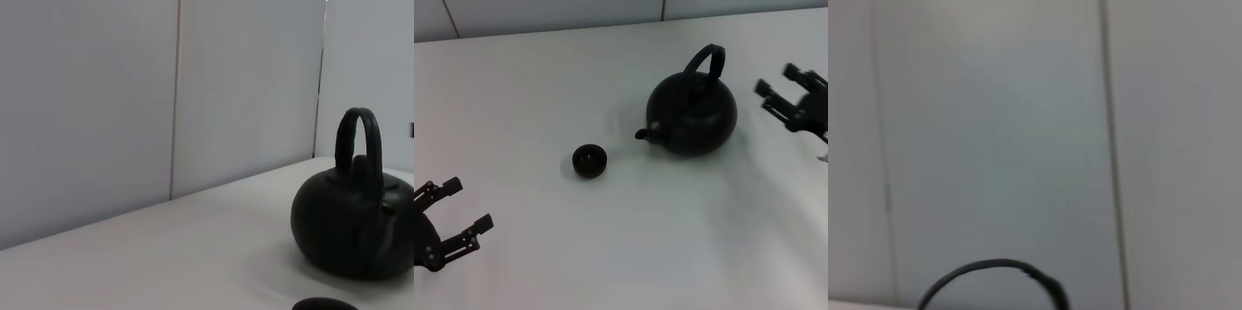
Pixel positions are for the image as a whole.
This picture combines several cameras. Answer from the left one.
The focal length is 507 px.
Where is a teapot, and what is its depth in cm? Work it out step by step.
Pixel: (360, 226)
Edge pixels: (294, 239), (398, 178)
Span in pixels = √((398 − 294)² + (239 − 178)²) = 121 px
Actual span ≈ 11.6 cm
Depth = focal length × actual span / span in pixels = 507 × 11.6 / 121 = 48.6 cm
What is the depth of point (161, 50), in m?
0.64
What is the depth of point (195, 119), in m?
0.70
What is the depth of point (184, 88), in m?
0.68
